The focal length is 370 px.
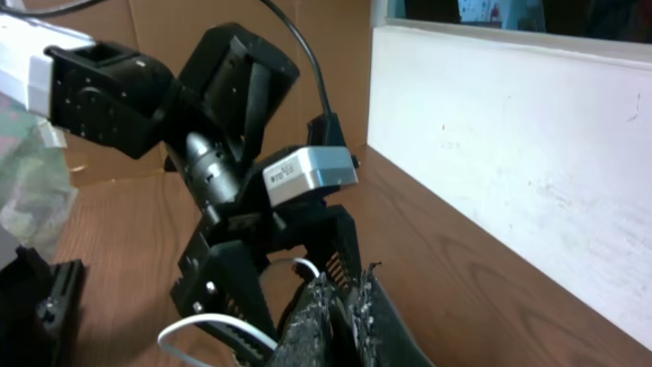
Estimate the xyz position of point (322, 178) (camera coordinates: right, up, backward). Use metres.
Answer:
(-0.002, 0.002, -0.198)

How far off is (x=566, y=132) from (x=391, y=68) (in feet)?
1.686

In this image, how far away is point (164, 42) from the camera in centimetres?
84.2

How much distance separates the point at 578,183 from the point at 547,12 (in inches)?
15.93

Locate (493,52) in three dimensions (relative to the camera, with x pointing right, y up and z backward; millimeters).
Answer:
(304, 237, -650)

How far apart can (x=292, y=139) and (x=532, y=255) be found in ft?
2.252

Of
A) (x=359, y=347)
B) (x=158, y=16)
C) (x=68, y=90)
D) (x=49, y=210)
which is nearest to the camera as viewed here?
(x=359, y=347)

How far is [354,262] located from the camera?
270 mm

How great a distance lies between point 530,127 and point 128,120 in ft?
1.956

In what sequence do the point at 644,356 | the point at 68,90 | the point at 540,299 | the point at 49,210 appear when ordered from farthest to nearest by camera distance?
the point at 49,210 > the point at 540,299 > the point at 644,356 > the point at 68,90

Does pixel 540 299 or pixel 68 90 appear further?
pixel 540 299

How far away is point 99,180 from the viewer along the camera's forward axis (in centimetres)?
93.7

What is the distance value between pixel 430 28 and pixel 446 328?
639mm

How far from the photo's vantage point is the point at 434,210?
0.808m

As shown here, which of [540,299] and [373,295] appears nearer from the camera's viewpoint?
[373,295]

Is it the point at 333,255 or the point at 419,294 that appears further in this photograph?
the point at 419,294

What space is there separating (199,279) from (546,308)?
21.83 inches

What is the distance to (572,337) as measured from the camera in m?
0.506

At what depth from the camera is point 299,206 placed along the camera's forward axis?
25.9cm

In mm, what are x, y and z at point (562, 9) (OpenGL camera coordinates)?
(471, 346, -708)

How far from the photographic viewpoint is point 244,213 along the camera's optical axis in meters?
0.235

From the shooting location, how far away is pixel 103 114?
25.1 cm

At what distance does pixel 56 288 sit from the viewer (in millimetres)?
571
